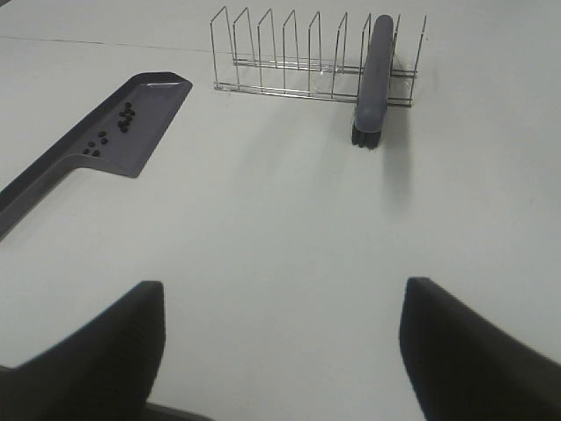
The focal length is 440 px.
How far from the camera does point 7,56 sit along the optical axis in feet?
2.541

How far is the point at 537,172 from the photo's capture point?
516 mm

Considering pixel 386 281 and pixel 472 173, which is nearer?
pixel 386 281

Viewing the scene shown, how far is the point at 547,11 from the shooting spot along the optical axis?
799 millimetres

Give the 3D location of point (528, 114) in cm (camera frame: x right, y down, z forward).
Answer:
(33.3, -12.9, 59.3)

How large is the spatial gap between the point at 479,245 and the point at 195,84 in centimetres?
47.5

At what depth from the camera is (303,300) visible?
41.5 centimetres

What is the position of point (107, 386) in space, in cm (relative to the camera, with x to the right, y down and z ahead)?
(-3.2, 3.3, 8.5)

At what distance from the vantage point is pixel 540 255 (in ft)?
1.430

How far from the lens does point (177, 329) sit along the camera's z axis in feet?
1.317

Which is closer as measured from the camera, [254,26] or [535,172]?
[535,172]

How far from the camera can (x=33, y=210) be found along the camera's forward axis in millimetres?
514

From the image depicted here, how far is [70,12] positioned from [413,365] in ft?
3.311

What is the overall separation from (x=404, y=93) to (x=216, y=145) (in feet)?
0.944

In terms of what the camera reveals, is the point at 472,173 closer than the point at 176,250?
No

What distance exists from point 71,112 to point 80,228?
240mm

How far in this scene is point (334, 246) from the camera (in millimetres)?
457

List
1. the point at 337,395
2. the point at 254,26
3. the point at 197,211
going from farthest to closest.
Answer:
1. the point at 254,26
2. the point at 197,211
3. the point at 337,395

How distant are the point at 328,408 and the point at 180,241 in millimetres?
223

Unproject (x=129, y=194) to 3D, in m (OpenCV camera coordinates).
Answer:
(-0.180, -0.020, 0.526)

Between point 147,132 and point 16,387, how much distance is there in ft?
1.881

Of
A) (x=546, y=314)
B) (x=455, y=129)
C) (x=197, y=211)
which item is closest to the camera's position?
(x=546, y=314)

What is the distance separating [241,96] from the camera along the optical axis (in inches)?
26.11
